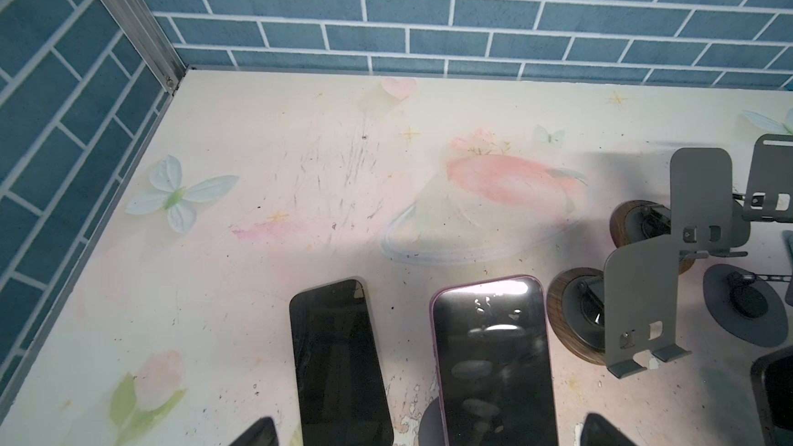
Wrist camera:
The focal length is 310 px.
Prompt: From the camera's view, is it false that the black phone at pixel (339, 374) is to the right of the gripper?
Response: yes

Prompt: Which direction, left or right, in the camera's frame, would you tell someone to slide the black phone at pixel (339, 374) so it sits level with the gripper side to side?
Response: right

Prompt: If an ultrasonic sensor beside the lens pinged both, which echo would return first: the black phone at pixel (339, 374) or the purple-edged phone at pixel (493, 379)?
Response: the purple-edged phone

Prompt: In the OpenGL convention, where the camera looks down the negative z axis, which object has the more negative z value, the black phone at pixel (339, 374) or the purple-edged phone at pixel (493, 379)?
Response: the black phone

